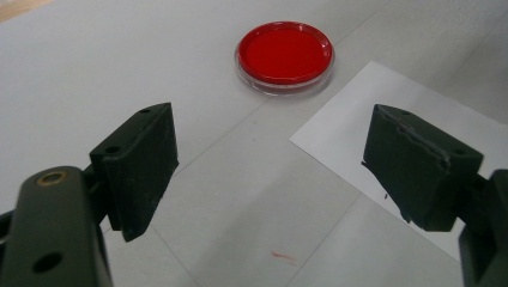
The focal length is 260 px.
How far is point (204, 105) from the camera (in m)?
0.200
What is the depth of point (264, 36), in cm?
22.3
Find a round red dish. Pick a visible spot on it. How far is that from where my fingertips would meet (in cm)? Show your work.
Where the fingertips would meet: pixel (265, 132), depth: about 10.8 cm
Round red dish: pixel (284, 52), depth: about 21.1 cm
Ahead = object depth - fingertip depth = 21.1 - 10.8 = 10.3 cm
Right of the fingertips: about 2.0 cm
Down from the fingertips: about -7.0 cm
Distance = sqrt(ahead^2 + right^2 + down^2) = sqrt(10.3^2 + 2.0^2 + (-7.0)^2) = 12.6 cm
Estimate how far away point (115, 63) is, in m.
0.234
